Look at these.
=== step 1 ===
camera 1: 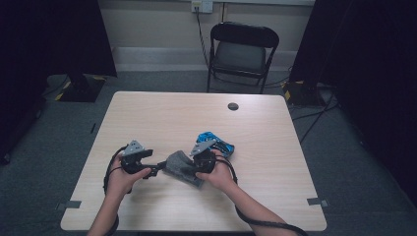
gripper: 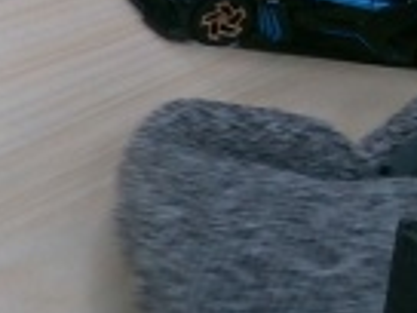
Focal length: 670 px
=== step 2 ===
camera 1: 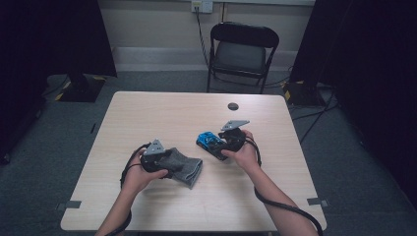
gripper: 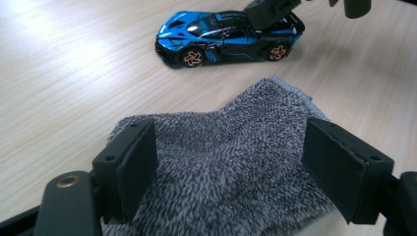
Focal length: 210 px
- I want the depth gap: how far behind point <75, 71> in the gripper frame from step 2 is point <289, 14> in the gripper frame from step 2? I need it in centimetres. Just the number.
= 3.9
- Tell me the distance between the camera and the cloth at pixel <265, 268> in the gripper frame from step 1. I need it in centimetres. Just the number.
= 15.5
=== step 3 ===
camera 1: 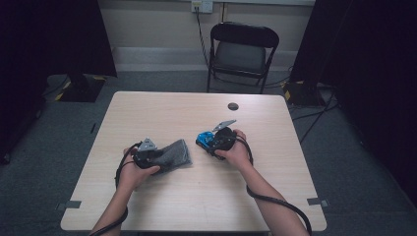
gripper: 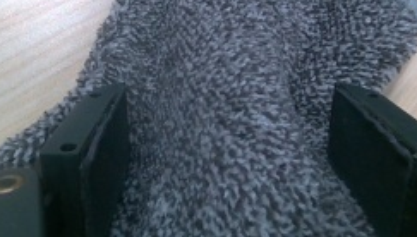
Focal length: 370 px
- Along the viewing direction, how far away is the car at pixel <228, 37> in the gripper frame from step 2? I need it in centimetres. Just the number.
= 20.3
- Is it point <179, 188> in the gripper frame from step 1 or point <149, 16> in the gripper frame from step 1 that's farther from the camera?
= point <149, 16> in the gripper frame from step 1
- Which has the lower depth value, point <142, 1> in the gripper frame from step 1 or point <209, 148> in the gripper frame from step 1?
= point <209, 148> in the gripper frame from step 1
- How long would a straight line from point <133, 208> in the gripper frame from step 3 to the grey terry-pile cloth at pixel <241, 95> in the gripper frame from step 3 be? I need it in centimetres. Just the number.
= 3.9
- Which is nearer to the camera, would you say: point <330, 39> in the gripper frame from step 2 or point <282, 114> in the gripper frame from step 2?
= point <282, 114> in the gripper frame from step 2
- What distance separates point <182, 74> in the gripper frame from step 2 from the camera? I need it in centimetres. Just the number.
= 20.2
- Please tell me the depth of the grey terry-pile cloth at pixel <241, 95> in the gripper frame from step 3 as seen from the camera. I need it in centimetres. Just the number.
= 9.7
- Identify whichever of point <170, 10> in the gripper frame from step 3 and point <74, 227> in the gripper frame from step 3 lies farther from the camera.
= point <170, 10> in the gripper frame from step 3
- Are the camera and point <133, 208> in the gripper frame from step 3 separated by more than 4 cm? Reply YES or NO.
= YES
